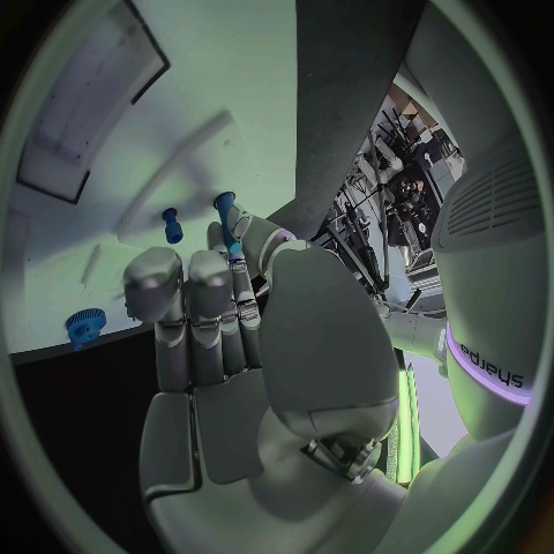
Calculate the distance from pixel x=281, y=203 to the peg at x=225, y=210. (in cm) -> Close to 12 centimetres.
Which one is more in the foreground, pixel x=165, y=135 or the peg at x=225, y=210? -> Pixel x=165, y=135 is nearer.
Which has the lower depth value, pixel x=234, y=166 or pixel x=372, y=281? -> That's pixel x=234, y=166.
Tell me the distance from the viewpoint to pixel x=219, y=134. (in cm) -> It's about 8 centimetres away.
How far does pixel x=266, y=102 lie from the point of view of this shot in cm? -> Estimated at 8 centimetres.
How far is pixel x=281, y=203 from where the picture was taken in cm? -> 22 centimetres.
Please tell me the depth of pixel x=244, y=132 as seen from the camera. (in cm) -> Looks like 9 centimetres.
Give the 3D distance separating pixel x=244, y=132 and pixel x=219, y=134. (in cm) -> The distance is about 2 centimetres.
